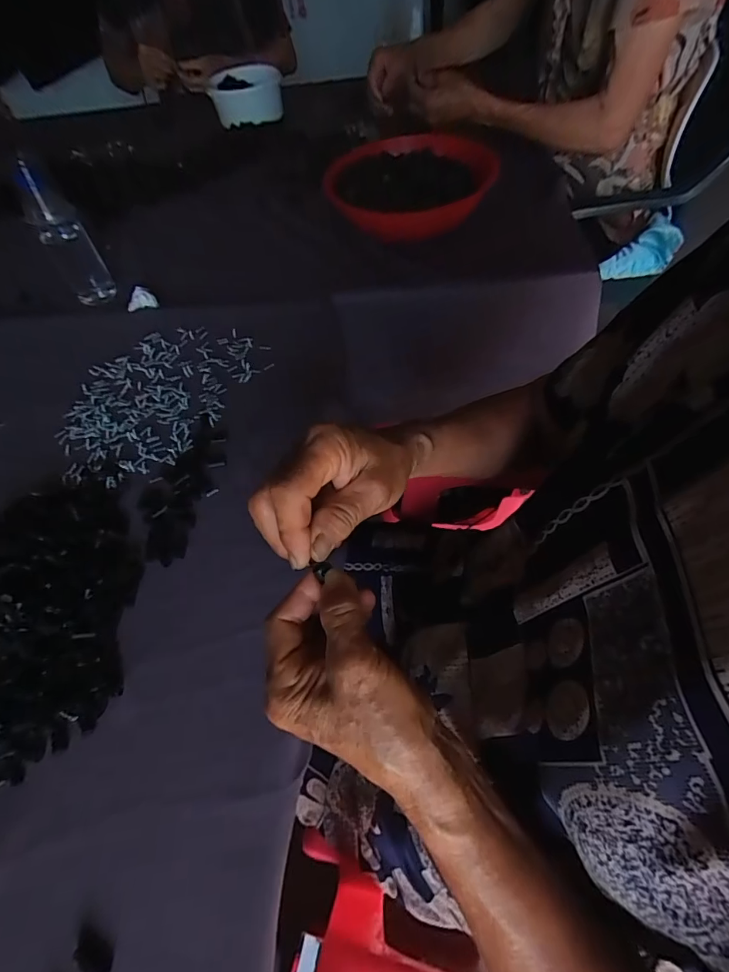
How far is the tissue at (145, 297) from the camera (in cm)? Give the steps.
Opposite edges: (127, 305), (159, 305)
Physical span ≈ 4.6 cm
Span in pixels = 159 - 127 = 32 px
Focal length ≈ 450 px
Depth = focal length * physical span / span in pixels = 450 * 4.6 / 32 = 64.7 cm
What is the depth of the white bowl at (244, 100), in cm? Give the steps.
Opposite edges: (206, 92), (281, 92)
Physical span ≈ 16.1 cm
Span in pixels = 281 - 206 = 75 px
Depth = focal length * physical span / span in pixels = 450 * 16.1 / 75 = 96.6 cm
